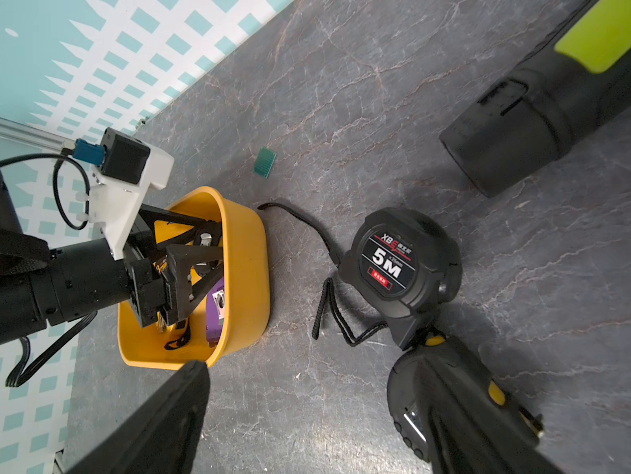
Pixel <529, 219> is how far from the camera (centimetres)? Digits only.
16.5
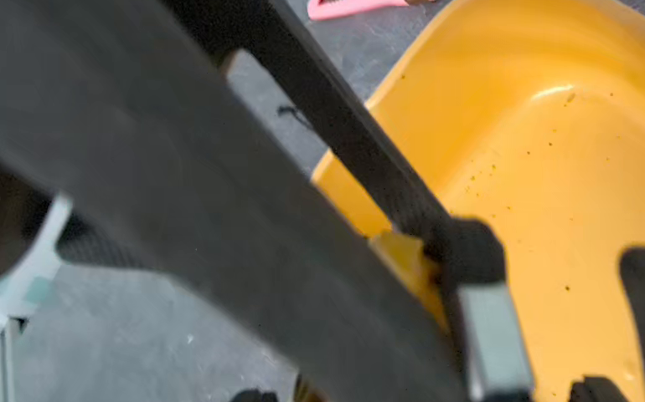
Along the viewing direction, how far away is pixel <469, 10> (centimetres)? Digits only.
22.2
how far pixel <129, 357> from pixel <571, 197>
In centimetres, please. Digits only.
37.2
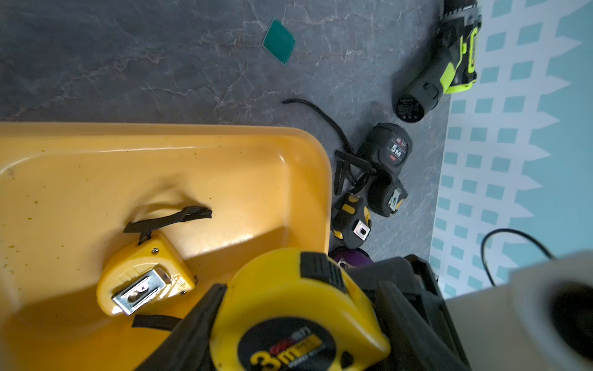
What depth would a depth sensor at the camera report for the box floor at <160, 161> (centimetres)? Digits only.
17.3
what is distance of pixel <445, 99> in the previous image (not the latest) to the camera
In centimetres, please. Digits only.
25.0
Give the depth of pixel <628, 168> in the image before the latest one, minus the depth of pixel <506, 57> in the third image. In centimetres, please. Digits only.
-23.0
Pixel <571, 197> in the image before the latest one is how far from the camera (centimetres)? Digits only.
22.3
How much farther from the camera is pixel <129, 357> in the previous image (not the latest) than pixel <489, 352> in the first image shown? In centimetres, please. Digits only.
31.3
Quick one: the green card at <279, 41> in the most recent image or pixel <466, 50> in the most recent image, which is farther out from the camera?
pixel <466, 50> in the most recent image
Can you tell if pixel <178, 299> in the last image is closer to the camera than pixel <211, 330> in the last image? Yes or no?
No
